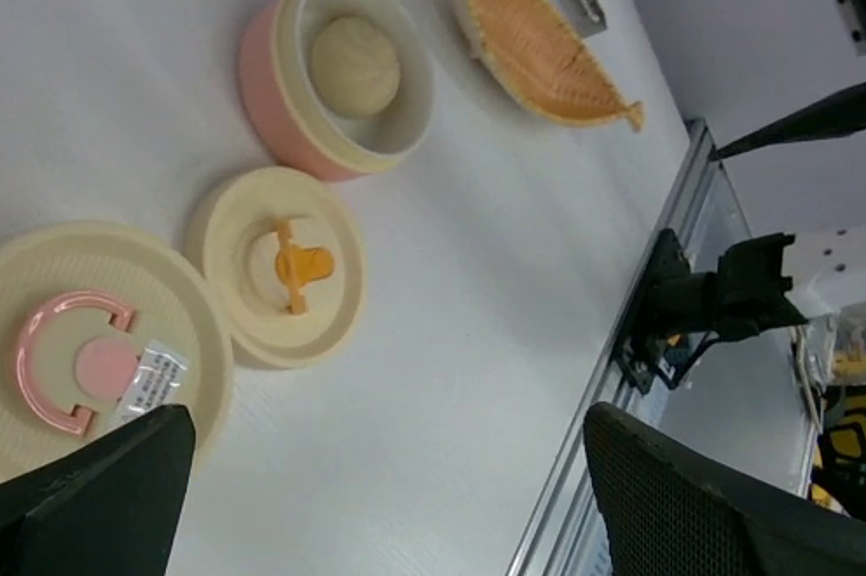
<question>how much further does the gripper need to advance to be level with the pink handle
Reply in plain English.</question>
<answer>For the fingertips to be even with the pink handle, the arm must advance 56 mm.</answer>
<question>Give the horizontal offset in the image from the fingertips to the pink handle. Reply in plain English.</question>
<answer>With respect to the gripper tips, the lateral displacement of the pink handle is 115 mm left.</answer>
